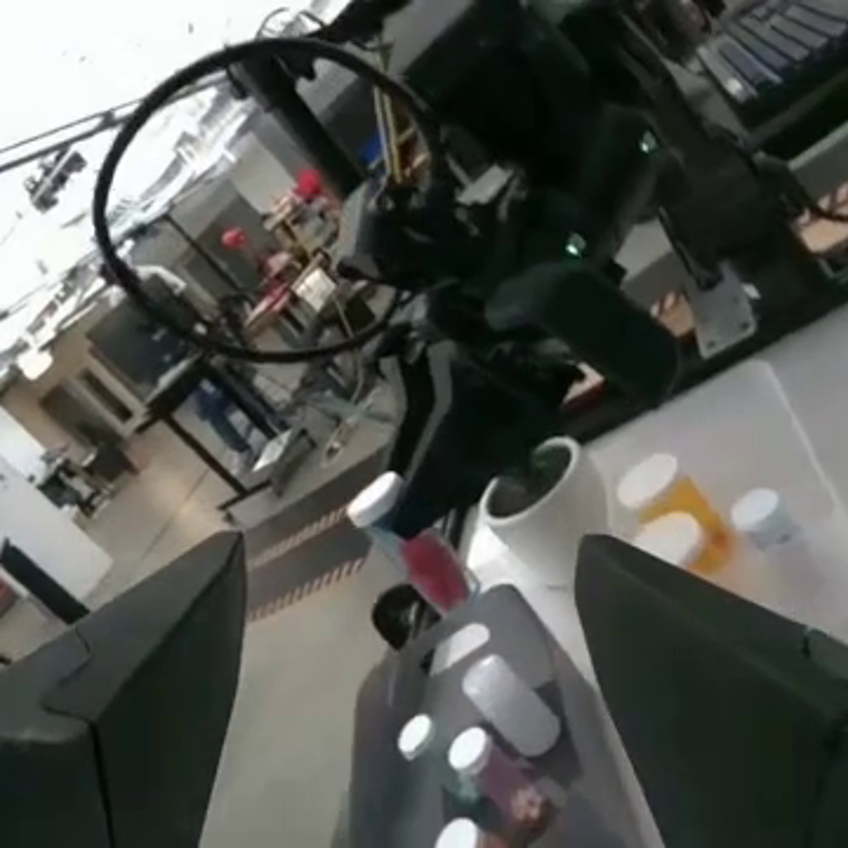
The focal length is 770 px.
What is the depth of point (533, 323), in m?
0.245
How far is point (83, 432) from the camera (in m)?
5.439
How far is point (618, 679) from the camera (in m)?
0.093
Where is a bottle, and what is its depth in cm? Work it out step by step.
Pixel: (509, 705)
Edge pixels: (471, 666), (551, 746)
Apparent size = sqrt((551 - 471)**2 + (746 - 666)**2) = 113 px
Physical size ~ 7.0 cm
Distance = focal length * physical size / apparent size = 770 * 7.0 / 113 = 47.7 cm
